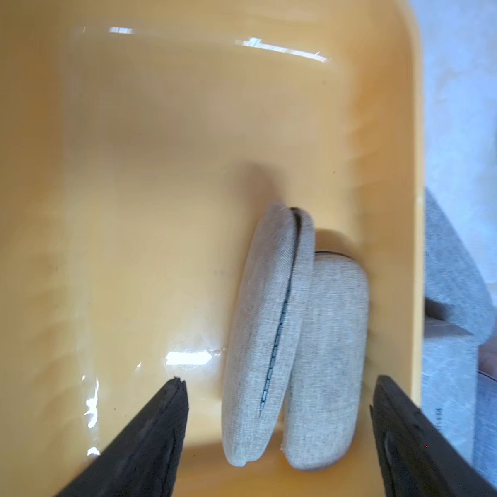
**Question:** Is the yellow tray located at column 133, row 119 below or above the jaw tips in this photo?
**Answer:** above

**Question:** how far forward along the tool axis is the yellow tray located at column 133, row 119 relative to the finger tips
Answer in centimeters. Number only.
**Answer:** 14.8

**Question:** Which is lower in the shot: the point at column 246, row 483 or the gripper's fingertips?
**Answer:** the point at column 246, row 483

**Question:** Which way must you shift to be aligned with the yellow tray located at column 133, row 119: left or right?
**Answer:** left

